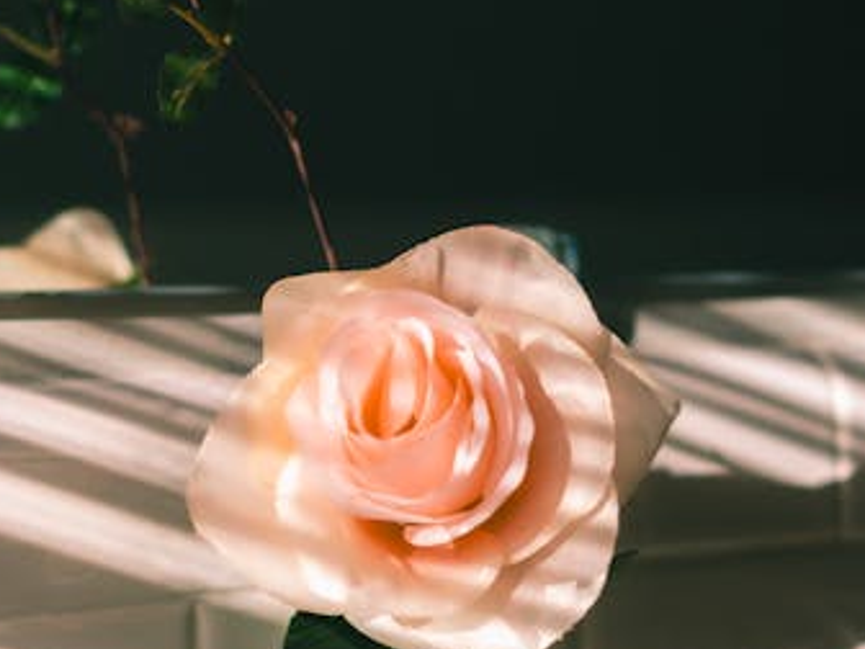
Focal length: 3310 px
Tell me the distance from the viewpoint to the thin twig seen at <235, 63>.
Around 80.2 centimeters.

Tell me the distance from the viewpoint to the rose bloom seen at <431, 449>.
Around 73.6 centimeters.

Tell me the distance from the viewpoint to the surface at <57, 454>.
Around 81.7 centimeters.

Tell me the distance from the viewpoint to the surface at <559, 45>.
Around 111.0 centimeters.

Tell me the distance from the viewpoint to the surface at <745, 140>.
Around 114.7 centimeters.

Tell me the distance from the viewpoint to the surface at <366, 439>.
Around 74.0 centimeters.

